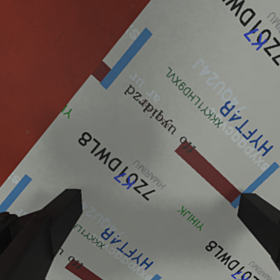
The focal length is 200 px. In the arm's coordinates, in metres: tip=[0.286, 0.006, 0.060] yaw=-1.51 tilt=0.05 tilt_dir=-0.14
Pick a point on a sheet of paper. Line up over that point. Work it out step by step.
Sheet of paper: pixel (203, 143)
Going straight down, the gripper lands at: (160, 196)
Error right in the picture ≈ 0.025 m
Error up in the picture ≈ 0.036 m
Picture right, in the arm's axes = (cos(yaw), sin(yaw)) = (cos(-1.51), sin(-1.51)) = (0.061, -0.998)
Picture up, in the arm's axes = (-sin(yaw), cos(yaw)) = (0.998, 0.061)
Move = error right * picture right + error up * picture up = 0.025 * (0.061, -0.998) + 0.036 * (0.998, 0.061) = (0.037, -0.023) m
Goal = tip + move = (0.286, 0.006) + (0.037, -0.023) = (0.323, -0.017) m
Length of the move = sqrt(0.037^2 + (-0.023)^2) = 0.044 m
Lined up before moving (within 0.02 m)? 0.044 >= 0.02, so no
